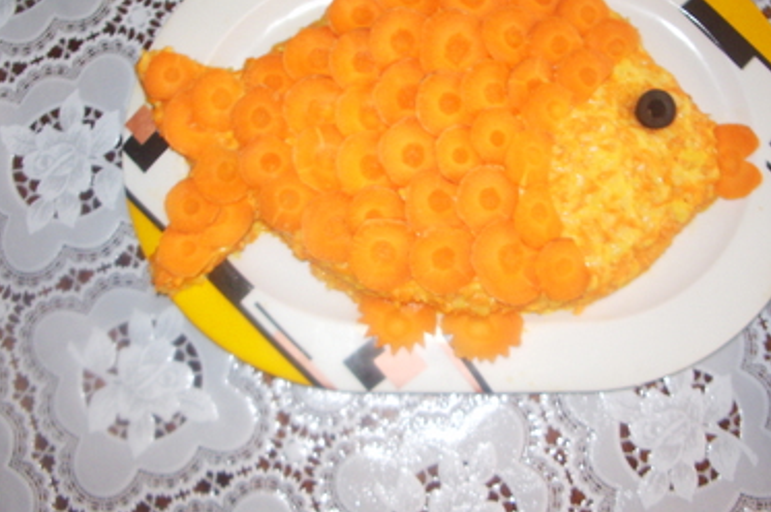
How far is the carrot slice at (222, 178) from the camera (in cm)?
45.3
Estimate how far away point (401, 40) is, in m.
0.462
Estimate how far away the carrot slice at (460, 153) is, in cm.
43.4
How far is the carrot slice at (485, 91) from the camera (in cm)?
44.1
